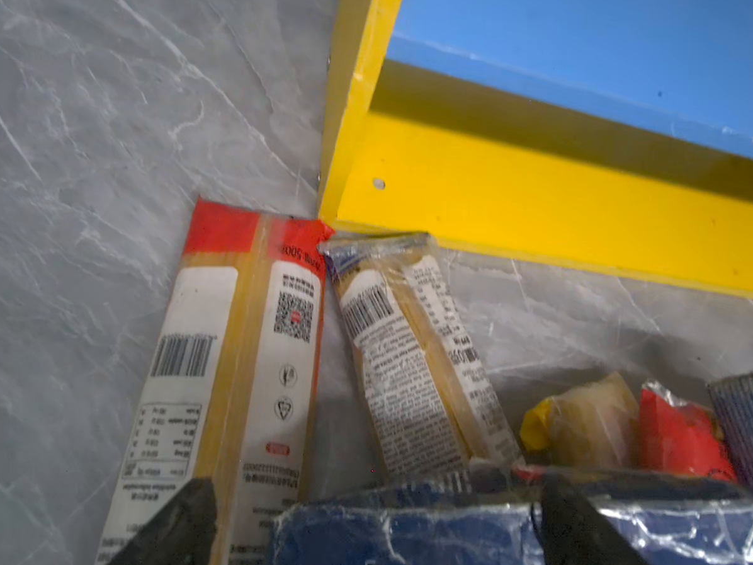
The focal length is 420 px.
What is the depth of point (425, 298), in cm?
25.9
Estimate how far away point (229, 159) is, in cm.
30.5
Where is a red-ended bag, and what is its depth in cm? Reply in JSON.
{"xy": [680, 443], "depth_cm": 22.8}
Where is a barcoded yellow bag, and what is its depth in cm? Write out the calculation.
Pixel: (223, 422)
Endpoints: (141, 395), (308, 441)
Apparent size = √((308 − 141)² + (441 − 395)²) = 173 px
Real size ≈ 8.1 cm
Depth = focal length × real size ÷ apparent size = 420 × 8.1 ÷ 173 = 19.7 cm
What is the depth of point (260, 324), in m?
0.223
